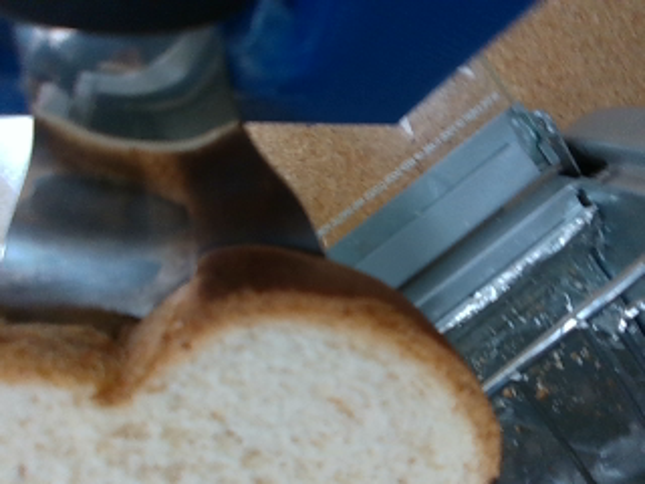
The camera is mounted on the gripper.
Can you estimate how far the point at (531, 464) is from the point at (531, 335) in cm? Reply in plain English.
Somewhere around 4.7 cm.
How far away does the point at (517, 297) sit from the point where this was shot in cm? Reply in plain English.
It's about 19.5 cm away.
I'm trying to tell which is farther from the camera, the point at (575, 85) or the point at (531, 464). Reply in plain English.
I'd go with the point at (575, 85).
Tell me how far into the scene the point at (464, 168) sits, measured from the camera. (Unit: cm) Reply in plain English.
Its depth is about 19.3 cm.
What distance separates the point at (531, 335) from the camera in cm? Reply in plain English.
The depth is 20.4 cm.
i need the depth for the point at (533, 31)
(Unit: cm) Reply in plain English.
Close to 25.9 cm.
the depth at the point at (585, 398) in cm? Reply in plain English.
The camera is 21.3 cm from the point at (585, 398).
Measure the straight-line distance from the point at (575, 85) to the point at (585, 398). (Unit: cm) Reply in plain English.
Best guess: 13.3 cm.
